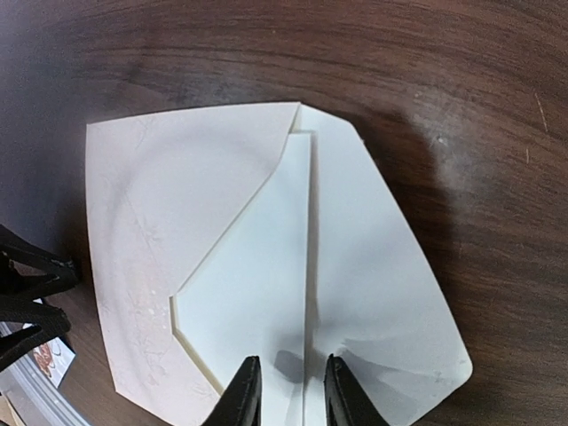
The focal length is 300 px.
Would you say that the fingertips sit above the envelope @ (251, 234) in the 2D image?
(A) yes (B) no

(B)

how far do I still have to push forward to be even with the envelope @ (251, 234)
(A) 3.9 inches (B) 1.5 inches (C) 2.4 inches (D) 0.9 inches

(D)

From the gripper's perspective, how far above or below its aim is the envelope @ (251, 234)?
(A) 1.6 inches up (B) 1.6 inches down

(A)

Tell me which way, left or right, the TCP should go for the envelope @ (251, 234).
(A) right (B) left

(B)

